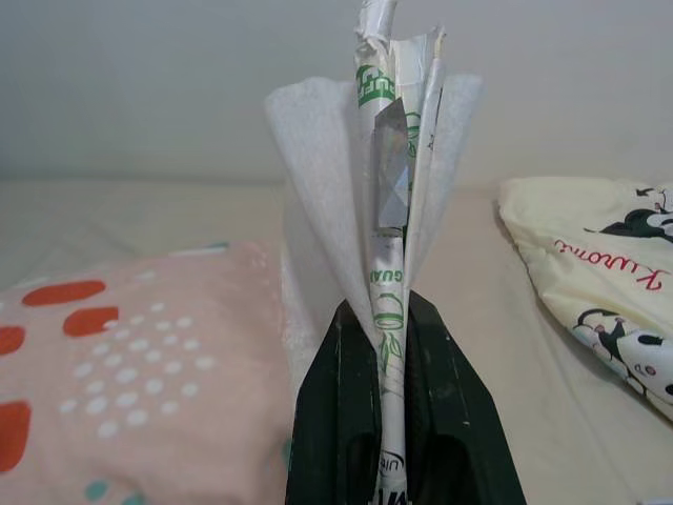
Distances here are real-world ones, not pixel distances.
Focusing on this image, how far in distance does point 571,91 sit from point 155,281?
2.644 feet

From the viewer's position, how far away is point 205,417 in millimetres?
354

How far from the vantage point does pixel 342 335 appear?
0.078m

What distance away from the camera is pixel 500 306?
636mm

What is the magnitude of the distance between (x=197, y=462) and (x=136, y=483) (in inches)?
1.77

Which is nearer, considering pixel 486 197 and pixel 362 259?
pixel 362 259

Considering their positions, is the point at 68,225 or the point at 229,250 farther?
the point at 68,225

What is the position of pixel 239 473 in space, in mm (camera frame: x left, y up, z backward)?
(79, -181, -341)

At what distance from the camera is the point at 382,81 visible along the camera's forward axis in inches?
3.86

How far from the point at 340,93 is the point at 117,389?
34.4 centimetres

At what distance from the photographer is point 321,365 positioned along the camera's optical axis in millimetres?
74

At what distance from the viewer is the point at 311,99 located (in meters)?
0.113

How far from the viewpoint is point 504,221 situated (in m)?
0.785

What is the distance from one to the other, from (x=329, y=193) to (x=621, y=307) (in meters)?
0.580

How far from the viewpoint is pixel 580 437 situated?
466 millimetres

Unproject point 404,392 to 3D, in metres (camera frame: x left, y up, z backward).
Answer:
(-0.012, -0.026, -0.075)

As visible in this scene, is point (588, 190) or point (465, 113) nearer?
point (465, 113)
